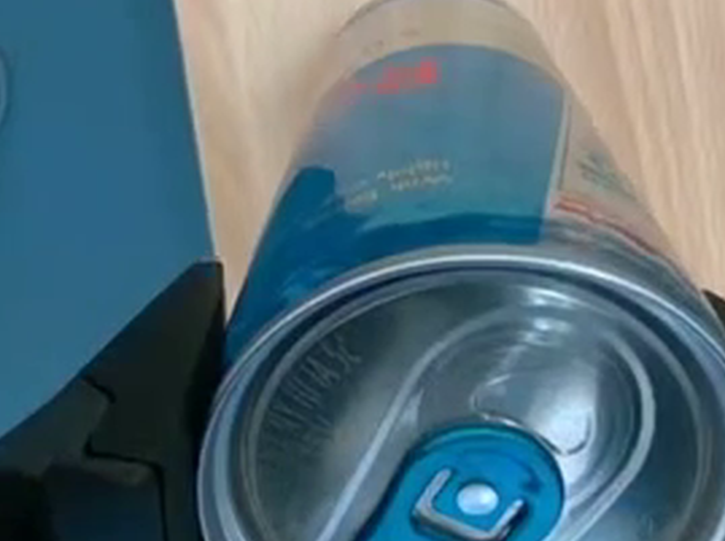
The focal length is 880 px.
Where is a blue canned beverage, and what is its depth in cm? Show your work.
Pixel: (481, 475)
Edge pixels: (230, 324), (718, 324)
Size in the image = 718 − 230 = 488 px
Actual size ≈ 4.4 cm
Depth = focal length × actual size ÷ size in the image = 880 × 4.4 ÷ 488 = 7.9 cm
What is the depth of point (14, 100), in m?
0.35
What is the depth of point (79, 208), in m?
0.36
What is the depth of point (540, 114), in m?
0.11
